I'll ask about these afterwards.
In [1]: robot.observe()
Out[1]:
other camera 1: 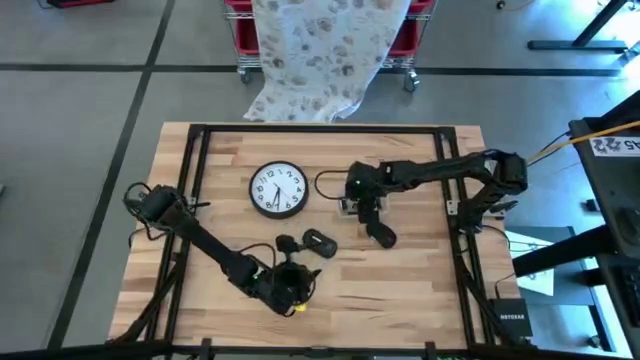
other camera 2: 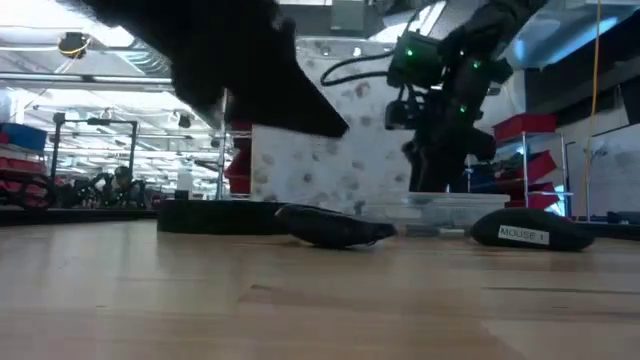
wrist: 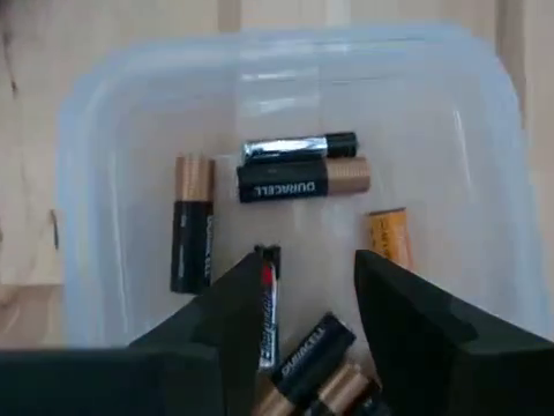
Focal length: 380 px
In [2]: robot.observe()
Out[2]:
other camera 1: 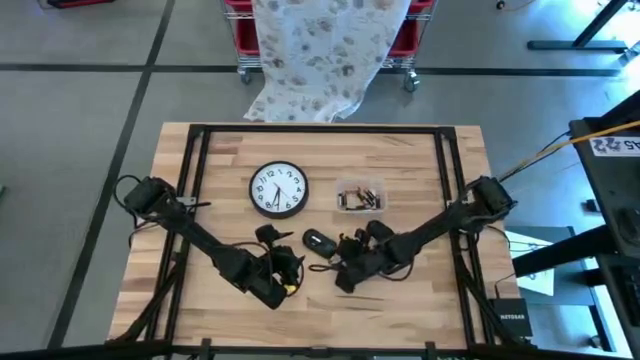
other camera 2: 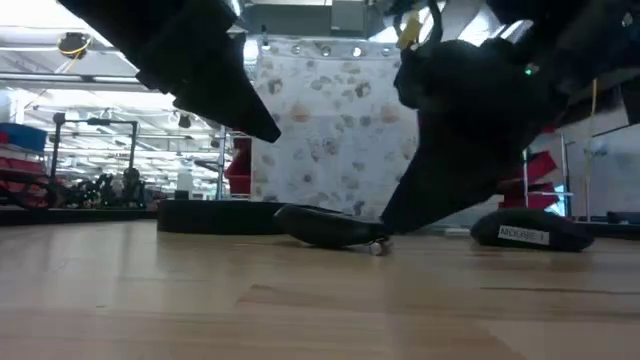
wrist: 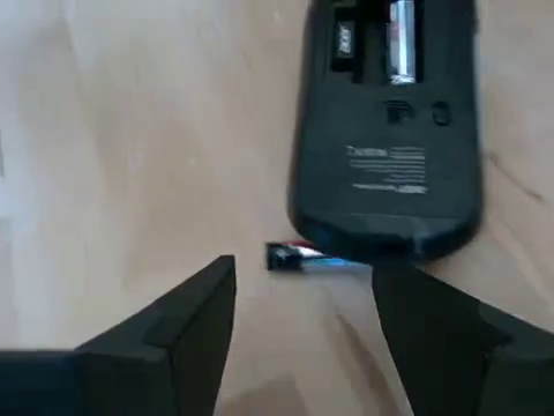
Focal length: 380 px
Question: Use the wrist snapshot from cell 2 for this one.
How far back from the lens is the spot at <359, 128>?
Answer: Approx. 4.7 inches.

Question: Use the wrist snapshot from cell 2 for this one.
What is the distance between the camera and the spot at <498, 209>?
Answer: Approx. 5.0 inches.

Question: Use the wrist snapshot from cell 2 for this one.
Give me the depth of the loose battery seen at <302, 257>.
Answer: Approx. 5.1 inches.

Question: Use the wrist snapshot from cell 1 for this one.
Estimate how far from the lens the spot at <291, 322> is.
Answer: Approx. 5.2 inches.

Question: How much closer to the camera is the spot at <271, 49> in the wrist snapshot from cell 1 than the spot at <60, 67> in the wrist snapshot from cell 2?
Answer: 2.4 inches.

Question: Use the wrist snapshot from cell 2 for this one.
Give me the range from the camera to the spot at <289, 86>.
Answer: Approx. 6.5 inches.

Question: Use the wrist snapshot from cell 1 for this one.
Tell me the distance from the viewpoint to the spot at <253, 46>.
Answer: Approx. 5.4 inches.

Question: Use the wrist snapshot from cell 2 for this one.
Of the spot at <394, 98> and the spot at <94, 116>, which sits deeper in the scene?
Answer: The spot at <94, 116>.

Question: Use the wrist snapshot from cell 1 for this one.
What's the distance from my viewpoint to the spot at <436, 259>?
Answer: Approx. 5.4 inches.

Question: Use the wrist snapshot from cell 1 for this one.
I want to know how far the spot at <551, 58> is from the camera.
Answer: Approx. 5.8 inches.

